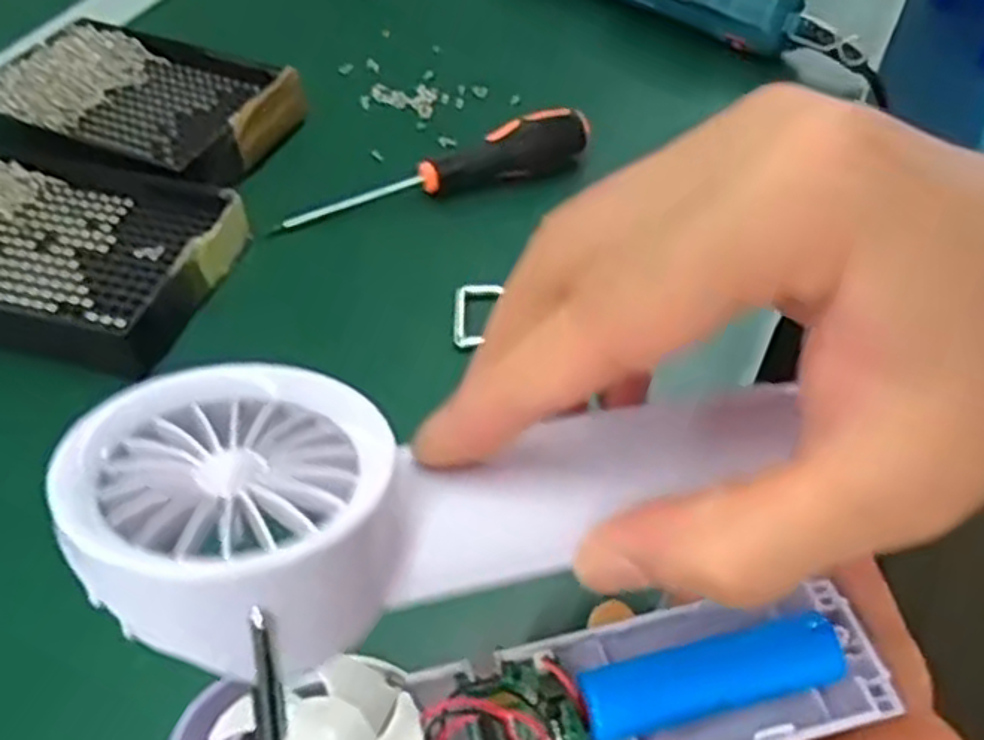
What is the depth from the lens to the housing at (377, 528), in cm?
20.5
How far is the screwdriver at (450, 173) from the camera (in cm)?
42.2
